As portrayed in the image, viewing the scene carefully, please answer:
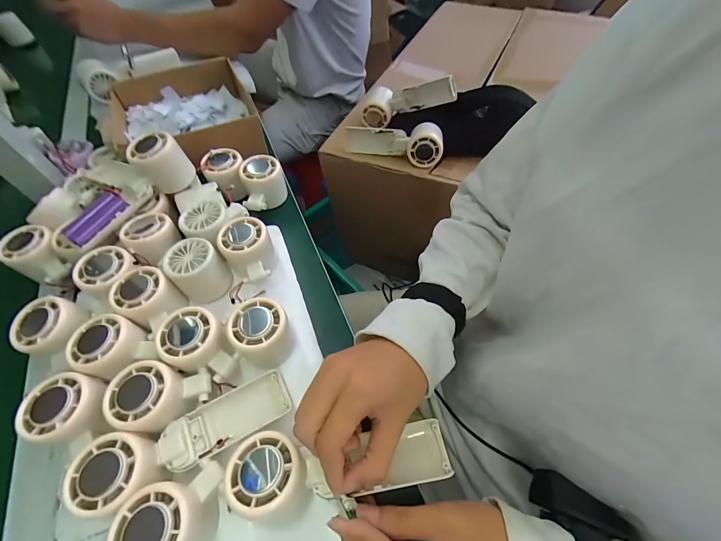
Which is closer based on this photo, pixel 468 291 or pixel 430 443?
pixel 430 443

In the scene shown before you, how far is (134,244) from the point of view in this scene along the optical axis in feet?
1.179

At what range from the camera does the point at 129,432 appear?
0.260 meters

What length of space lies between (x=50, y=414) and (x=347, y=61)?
864 millimetres

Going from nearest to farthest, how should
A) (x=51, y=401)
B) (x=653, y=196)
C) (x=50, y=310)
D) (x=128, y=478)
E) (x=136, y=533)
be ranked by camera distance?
(x=653, y=196) → (x=136, y=533) → (x=128, y=478) → (x=51, y=401) → (x=50, y=310)

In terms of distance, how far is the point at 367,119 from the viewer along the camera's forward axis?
1.931 feet

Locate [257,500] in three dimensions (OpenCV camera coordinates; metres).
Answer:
(-0.071, 0.160, 0.225)

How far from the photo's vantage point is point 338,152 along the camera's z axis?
563 mm

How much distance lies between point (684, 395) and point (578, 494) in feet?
0.558

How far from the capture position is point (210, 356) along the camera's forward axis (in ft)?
1.001

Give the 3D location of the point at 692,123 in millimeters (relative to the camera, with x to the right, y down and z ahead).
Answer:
(165, -73, 162)

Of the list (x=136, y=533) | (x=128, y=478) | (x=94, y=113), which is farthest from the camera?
(x=94, y=113)

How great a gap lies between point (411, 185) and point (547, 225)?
1.061ft

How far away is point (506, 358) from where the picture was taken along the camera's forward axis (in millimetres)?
275

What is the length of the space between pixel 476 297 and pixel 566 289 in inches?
4.13

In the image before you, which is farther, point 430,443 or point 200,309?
point 200,309

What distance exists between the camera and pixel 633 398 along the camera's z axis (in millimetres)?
180

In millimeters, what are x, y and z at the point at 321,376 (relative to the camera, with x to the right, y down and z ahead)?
(-29, 79, 241)

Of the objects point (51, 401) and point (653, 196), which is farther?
point (51, 401)

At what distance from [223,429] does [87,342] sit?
14.9 centimetres

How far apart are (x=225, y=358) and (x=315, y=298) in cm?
12.2

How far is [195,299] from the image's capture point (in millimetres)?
371

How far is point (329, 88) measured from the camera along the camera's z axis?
84.6 cm
